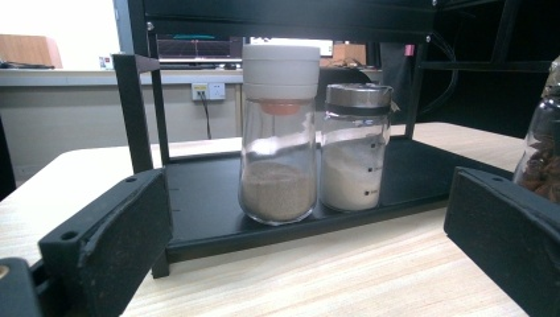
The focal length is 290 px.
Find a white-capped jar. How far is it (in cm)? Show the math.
Location: (279, 132)
Edge pixels: (277, 225), (281, 45)
Size in the image = √((281 − 277)² + (225 − 45)²) = 180 px
Actual size ≈ 14.9 cm
Depth = focal length × actual size / size in the image = 290 × 14.9 / 180 = 24.0 cm
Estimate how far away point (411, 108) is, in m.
0.57
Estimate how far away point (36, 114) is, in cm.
139.6
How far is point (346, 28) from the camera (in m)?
0.42
